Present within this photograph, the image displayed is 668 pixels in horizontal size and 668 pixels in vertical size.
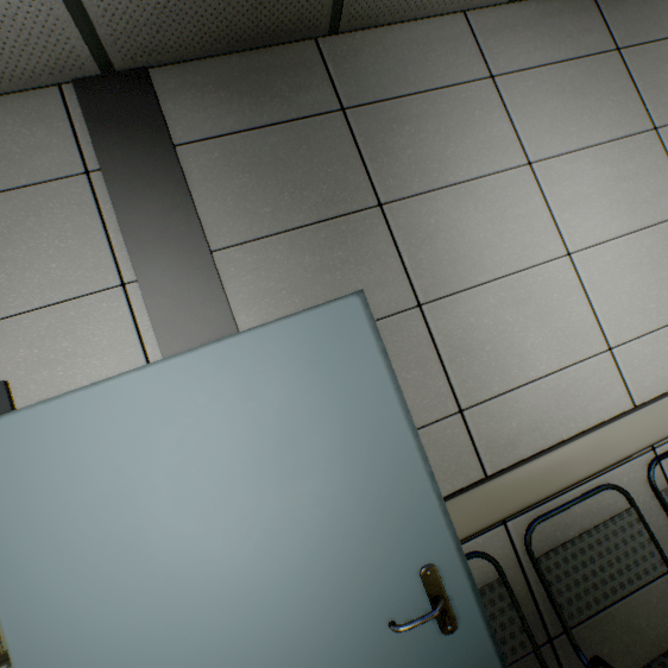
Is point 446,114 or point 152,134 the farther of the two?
point 446,114

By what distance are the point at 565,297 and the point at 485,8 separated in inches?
61.4

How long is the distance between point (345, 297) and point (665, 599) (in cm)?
191

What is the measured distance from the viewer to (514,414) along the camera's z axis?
166 centimetres

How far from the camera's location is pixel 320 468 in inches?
51.6

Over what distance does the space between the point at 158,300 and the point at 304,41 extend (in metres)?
1.39

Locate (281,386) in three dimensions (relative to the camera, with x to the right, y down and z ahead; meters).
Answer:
(-0.19, 0.19, 1.34)

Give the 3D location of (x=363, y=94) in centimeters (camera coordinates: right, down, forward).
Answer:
(14, -112, 179)

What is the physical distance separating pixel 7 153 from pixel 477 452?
224 centimetres

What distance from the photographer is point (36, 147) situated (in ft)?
5.01

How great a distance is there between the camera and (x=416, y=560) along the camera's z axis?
1.29m

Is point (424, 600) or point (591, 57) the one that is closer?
point (424, 600)

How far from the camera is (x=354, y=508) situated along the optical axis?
4.27 ft

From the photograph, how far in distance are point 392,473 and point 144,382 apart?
3.00 ft

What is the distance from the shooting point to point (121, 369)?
4.74 ft

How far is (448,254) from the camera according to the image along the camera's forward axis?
1.73 meters

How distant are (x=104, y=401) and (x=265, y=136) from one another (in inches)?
49.7

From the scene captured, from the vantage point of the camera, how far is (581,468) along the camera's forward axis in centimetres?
162

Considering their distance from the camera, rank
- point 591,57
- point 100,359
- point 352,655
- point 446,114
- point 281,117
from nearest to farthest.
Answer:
point 352,655
point 100,359
point 281,117
point 446,114
point 591,57

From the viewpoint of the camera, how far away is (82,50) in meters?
1.47

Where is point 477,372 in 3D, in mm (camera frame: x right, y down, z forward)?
(627, 169, 1661)

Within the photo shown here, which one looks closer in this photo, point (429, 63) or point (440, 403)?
point (440, 403)

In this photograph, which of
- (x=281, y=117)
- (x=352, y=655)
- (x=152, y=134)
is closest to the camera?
(x=352, y=655)
